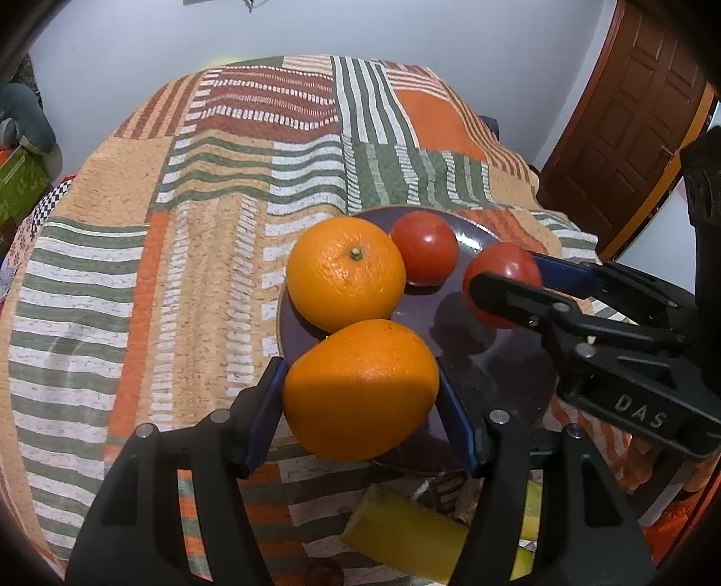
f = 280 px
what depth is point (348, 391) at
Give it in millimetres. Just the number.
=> 80
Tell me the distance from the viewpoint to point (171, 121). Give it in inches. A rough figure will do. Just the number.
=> 9
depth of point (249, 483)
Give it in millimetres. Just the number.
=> 103
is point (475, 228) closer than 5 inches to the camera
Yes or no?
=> No.
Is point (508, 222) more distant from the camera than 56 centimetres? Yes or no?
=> No.
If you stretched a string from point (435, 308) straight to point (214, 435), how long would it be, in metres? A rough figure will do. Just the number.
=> 0.16
